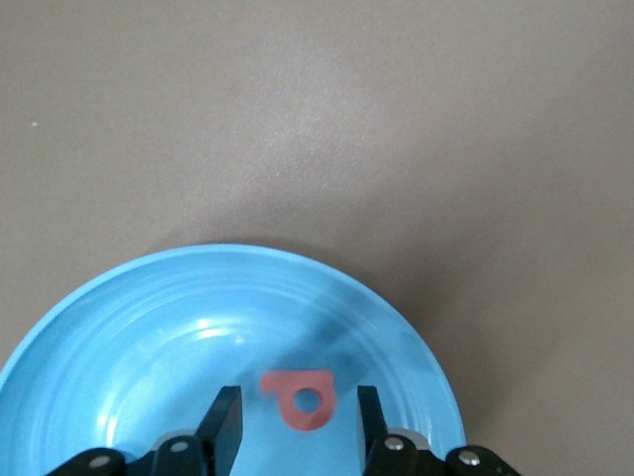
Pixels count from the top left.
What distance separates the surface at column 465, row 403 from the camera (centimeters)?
19.4
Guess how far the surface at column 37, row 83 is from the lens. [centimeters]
18.2
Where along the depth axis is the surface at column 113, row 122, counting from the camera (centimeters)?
18.3
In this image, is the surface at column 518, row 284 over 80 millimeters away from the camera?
yes
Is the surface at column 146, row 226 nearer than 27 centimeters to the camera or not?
yes
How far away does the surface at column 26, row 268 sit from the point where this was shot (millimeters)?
185
